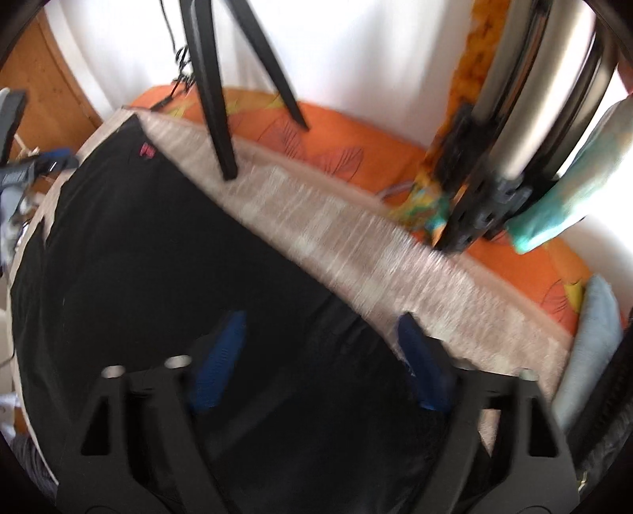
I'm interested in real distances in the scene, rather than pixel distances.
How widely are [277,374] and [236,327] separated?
1.72 inches

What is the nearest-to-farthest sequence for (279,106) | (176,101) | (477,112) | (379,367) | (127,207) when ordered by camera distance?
(477,112), (379,367), (127,207), (279,106), (176,101)

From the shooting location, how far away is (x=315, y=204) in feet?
0.550

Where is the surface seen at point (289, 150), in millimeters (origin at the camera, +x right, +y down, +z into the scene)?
(-24, -86, 199)

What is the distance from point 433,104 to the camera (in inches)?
5.51

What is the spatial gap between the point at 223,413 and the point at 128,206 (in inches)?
8.49

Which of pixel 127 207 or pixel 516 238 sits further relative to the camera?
pixel 127 207

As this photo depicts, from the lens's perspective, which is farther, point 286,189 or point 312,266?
point 286,189

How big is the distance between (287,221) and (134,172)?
0.706 ft

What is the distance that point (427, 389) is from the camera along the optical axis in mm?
71

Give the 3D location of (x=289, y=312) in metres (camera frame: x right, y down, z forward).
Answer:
(-0.016, 0.036, 0.134)

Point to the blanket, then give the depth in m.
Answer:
(336, 237), 0.155 m

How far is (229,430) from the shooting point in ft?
0.356

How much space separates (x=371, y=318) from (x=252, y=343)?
7.0 centimetres

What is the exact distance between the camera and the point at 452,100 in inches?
4.08

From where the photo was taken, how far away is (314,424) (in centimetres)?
10.7

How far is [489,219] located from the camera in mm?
86

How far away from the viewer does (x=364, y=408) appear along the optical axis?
108 mm
